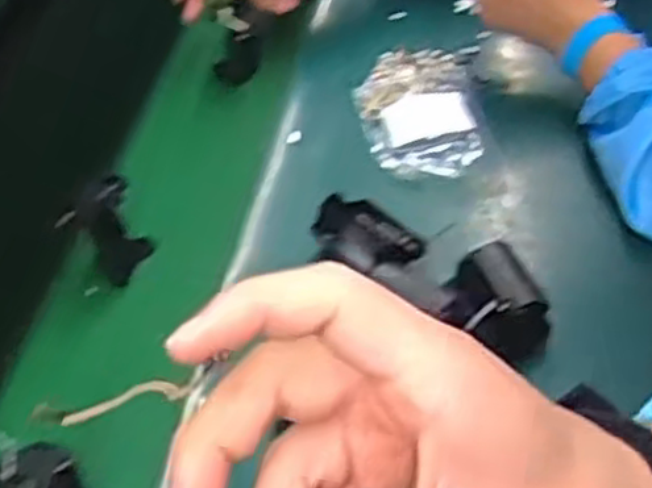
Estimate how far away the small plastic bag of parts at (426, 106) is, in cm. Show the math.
Edges: (356, 113), (476, 114)
True size ~ 10.2 cm
Apparent size = sqrt((476 - 356)**2 + (114 - 113)**2) = 120 px
Focal length ~ 930 px
Distance = focal length * true size / apparent size = 930 * 10.2 / 120 = 79.0 cm
